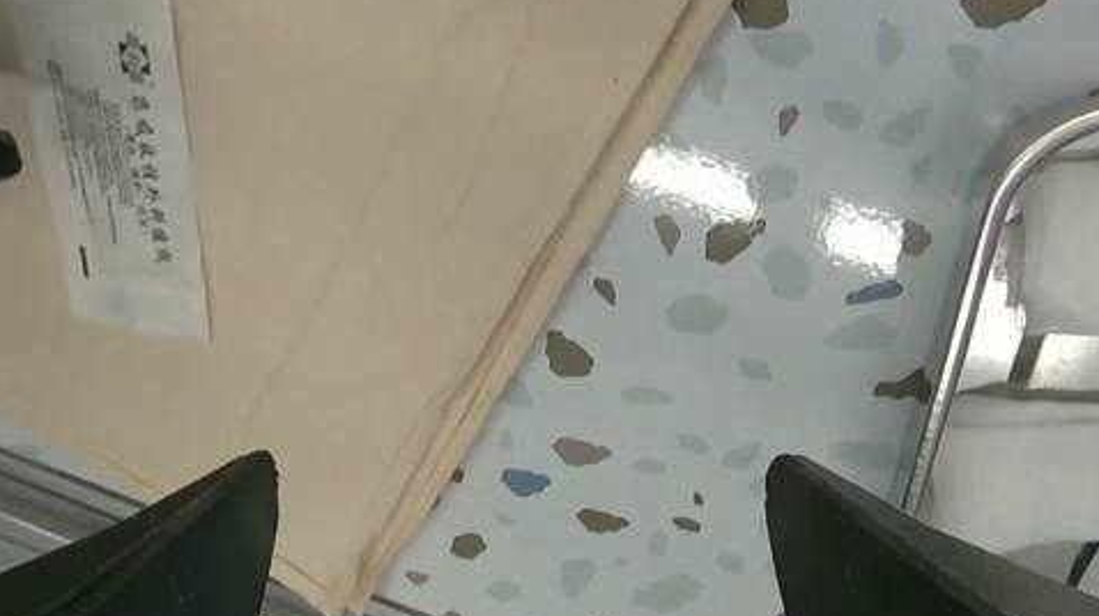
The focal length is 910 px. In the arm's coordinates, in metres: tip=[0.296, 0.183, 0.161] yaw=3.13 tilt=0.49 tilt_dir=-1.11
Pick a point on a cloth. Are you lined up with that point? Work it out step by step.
Cloth: at (1028, 470)
Spot straight below the gripper: (640, 225)
Error right in the image ≈ 0.125 m
Error up in the image ≈ -0.067 m
Image right, in the arm's axes = (cos(yaw), sin(yaw)) = (cos(3.13), sin(3.13)) = (-1.000, 0.012)
Image up, in the arm's axes = (-sin(yaw), cos(yaw)) = (-0.012, -1.000)
Move = error right · image right + error up · image up = 0.125 · (-1.000, 0.012) + (-0.067) · (-0.012, -1.000) = (-0.124, 0.069) m
Target = tip + move = (0.296, 0.183) + (-0.124, 0.069) = (0.172, 0.252) m
Distance to move = √((-0.124)² + 0.069²) = 0.142 m
Lined up (within 0.02 m)? 0.142 ≥ 0.02, so no
